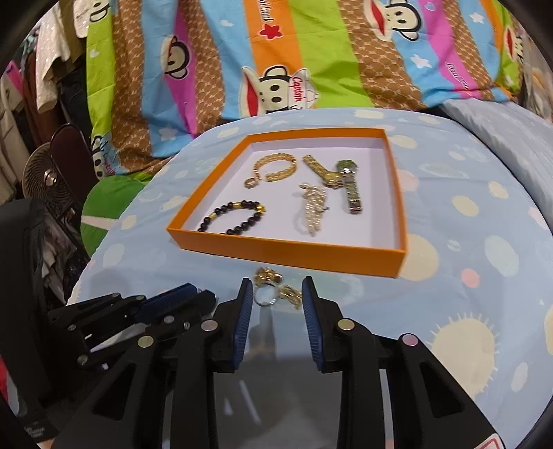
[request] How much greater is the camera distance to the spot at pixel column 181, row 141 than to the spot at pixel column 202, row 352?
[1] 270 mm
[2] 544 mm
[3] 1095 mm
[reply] [2]
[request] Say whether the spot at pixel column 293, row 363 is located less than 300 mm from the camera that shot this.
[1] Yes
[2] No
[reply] [1]
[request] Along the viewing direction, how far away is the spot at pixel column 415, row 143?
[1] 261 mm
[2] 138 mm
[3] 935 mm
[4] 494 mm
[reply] [1]
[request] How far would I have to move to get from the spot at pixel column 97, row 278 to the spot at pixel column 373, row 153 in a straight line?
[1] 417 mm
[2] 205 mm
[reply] [1]
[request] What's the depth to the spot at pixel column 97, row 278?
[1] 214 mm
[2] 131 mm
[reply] [1]
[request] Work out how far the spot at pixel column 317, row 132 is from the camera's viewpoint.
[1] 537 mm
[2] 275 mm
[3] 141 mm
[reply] [2]
